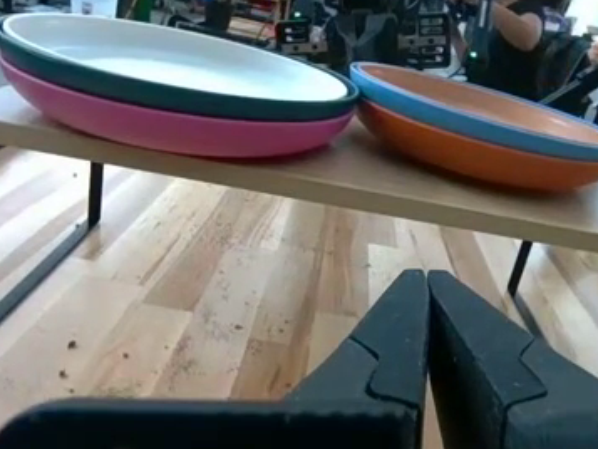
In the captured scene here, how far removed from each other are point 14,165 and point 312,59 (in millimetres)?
326

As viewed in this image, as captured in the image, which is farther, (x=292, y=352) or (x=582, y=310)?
(x=582, y=310)

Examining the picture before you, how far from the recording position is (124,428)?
0.037m

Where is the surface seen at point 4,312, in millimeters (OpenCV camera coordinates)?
(-188, 56, 385)

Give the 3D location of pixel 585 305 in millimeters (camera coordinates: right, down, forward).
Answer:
(286, 82, 510)

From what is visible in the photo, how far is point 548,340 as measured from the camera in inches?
17.47

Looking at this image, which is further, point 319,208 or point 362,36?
point 319,208

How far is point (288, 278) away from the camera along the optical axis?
47.7cm

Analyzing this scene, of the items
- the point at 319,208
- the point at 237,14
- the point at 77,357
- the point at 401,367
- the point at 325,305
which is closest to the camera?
the point at 401,367

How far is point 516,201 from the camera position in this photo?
303mm

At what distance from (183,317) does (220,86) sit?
16.5 centimetres

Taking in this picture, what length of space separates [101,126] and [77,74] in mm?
25

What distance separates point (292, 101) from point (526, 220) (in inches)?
5.51

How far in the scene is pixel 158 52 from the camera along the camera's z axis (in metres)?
0.390

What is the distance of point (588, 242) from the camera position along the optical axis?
28.5 cm

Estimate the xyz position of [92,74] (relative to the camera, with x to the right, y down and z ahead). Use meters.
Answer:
(-0.086, -0.064, 0.243)

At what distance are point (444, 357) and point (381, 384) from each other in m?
0.025

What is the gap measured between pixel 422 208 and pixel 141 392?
0.642 ft

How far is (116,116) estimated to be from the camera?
25.0 cm

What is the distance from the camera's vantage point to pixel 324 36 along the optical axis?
56.1cm

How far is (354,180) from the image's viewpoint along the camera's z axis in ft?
0.955

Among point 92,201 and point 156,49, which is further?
point 92,201

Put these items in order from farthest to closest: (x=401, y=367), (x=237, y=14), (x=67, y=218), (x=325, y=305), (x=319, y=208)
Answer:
(x=237, y=14)
(x=319, y=208)
(x=67, y=218)
(x=325, y=305)
(x=401, y=367)
